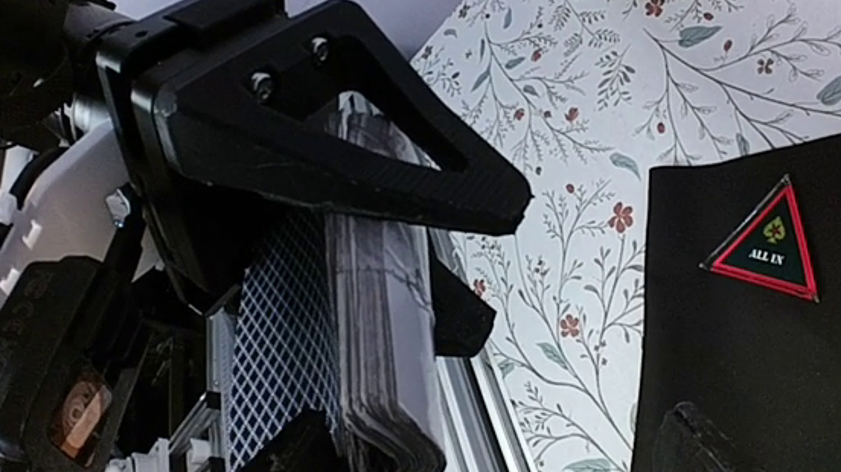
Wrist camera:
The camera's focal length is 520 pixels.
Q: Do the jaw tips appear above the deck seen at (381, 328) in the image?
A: no
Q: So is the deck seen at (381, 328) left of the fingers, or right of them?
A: left
